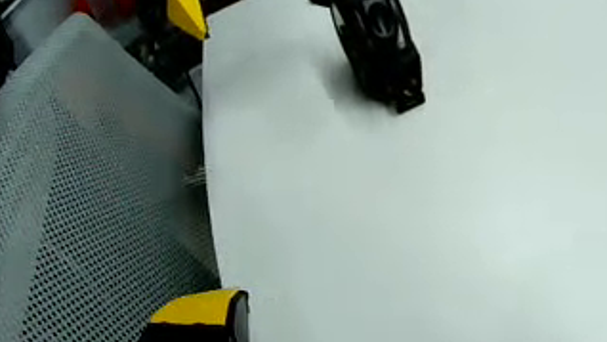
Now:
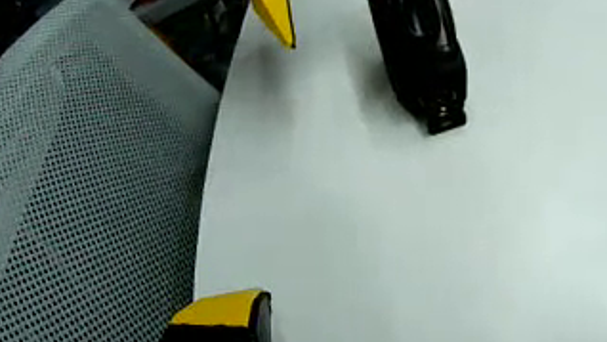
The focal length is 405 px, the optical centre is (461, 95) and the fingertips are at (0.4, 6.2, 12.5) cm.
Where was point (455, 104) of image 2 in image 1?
[415, 87]
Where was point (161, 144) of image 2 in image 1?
[153, 156]
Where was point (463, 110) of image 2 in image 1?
[422, 91]
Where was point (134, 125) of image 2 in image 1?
[126, 141]
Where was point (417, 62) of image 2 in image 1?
[380, 58]
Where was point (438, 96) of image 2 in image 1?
[400, 83]
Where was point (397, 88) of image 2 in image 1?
[363, 82]
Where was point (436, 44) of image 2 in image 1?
[396, 42]
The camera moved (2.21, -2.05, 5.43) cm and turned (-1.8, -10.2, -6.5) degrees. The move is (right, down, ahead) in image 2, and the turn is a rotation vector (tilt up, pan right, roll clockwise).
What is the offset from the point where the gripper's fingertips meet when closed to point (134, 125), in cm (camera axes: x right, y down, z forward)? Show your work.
In image 1: (126, 141)
Lens distortion: large, but it mostly cancels out here
Corrected for the turn = (126, 141) rotated by (1.8, 10.2, 6.5) degrees = (231, 94)
Disparity in x = 231 - 134 = 97 px
Pixels from centre = 231 - 461 = -230 px
Depth = (focal length * move right - pixels from centre * move ahead) / disparity = (405 * 2.21 - (-230) * 5.43) / 97 = (895.05 - (-1248.9)) / 97 = 2143.95 / 97 = 22.1 cm
Right of the camera: about -23.5 cm
Down from the camera: about 2.1 cm
From the fingertips = (right, down, depth) - fingertips = (-23.5, 2.1, 22.1) - (0.4, 6.2, 12.5) = (-23.9, -4.1, 9.6) cm
Would closing now pinch that exact spot? no
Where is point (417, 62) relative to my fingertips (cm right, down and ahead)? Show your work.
In image 1: (380, 58)
Lens distortion: small
Corrected for the turn = (380, 58) rotated by (1.8, 10.2, 6.5) degrees = (458, 41)
Disparity in x = 458 - 417 = 41 px
Pixels from centre = 458 - 461 = -3 px
Depth = (focal length * move right - pixels from centre * move ahead) / disparity = (405 * 2.21 - (-3) * 5.43) / 41 = (895.05 - (-16.29)) / 41 = 911.34 / 41 = 22.2 cm
Right of the camera = (x - centre x) * depth / focal length = (417 - 461) * 22.2 / 405 = -2.4 cm
Down from the camera = (y - centre y) * depth / focal length = (62 - 95) * 22.2 / 405 = -1.8 cm
From the fingertips = (right, down, depth) - fingertips = (-2.4, -1.8, 22.2) - (0.4, 6.2, 12.5) = (-2.8, -8.0, 9.7) cm
Would closing now pinch that exact spot? no
